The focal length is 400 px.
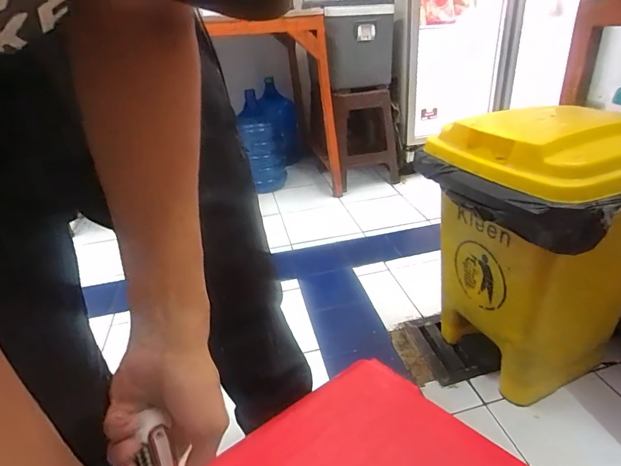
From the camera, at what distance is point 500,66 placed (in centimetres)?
193.3

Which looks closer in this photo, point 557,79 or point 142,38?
point 142,38

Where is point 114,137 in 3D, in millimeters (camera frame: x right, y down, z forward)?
(-140, -69, 308)

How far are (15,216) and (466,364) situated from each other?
3.167ft

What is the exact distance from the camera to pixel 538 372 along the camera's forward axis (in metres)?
0.866

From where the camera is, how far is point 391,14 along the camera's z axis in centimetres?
181.9

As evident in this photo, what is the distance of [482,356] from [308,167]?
1550mm

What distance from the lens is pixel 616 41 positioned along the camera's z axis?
1965 millimetres

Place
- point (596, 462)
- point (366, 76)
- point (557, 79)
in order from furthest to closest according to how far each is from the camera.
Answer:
point (366, 76)
point (557, 79)
point (596, 462)

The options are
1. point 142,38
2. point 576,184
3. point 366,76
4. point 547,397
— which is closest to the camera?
point 142,38

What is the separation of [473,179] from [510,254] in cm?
16.7

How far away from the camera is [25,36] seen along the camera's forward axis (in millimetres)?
243

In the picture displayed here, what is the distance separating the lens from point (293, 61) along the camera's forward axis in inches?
93.14

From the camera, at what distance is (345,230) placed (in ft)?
6.420

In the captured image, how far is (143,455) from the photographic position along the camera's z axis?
0.318 m

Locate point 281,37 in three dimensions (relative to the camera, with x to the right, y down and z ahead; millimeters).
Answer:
(-158, -1122, 2358)

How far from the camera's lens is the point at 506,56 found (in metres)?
1.906

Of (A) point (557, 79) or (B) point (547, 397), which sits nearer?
(B) point (547, 397)

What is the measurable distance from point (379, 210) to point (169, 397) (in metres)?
1.905

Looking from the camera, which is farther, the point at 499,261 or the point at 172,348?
the point at 499,261

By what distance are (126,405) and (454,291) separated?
80.7 centimetres

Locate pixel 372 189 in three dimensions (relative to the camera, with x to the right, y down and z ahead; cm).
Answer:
(34.9, -24.2, 220.1)

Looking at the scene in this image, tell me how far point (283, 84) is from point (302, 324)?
1.680 m
